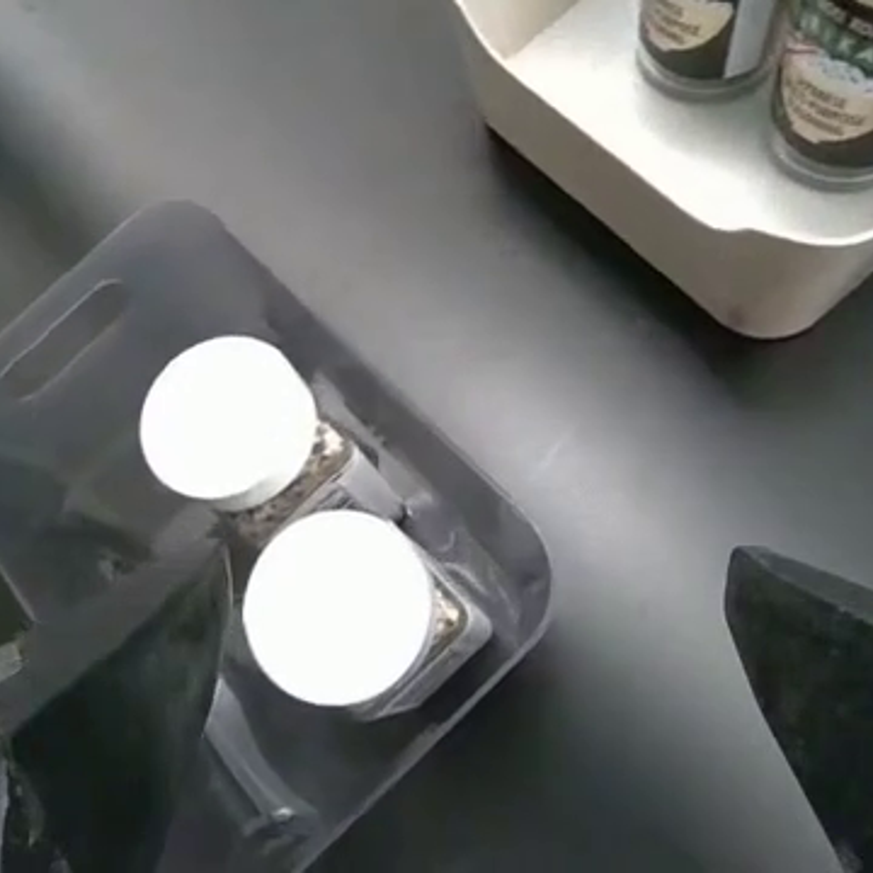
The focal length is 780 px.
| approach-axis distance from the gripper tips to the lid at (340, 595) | 2.4 in |
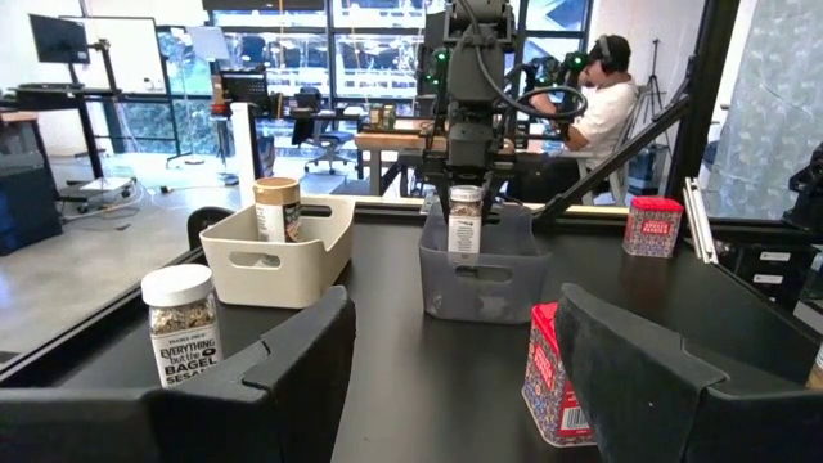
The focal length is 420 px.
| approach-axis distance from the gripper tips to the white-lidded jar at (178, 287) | 7.7 in |
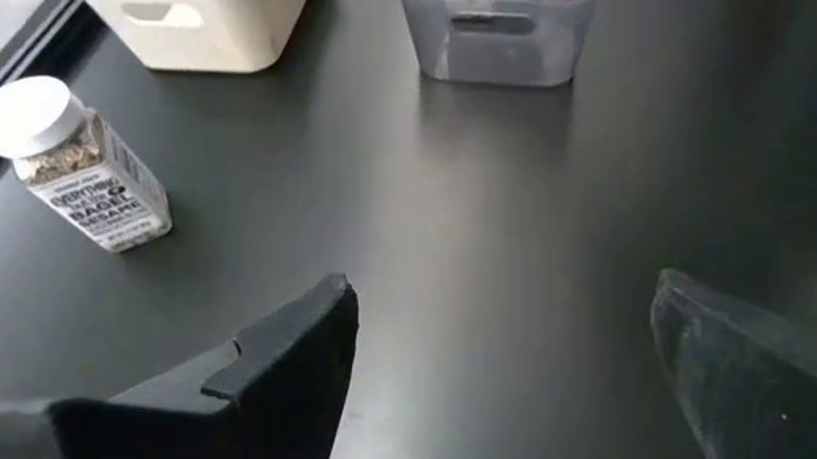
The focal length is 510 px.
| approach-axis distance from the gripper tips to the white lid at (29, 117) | 6.1 in |
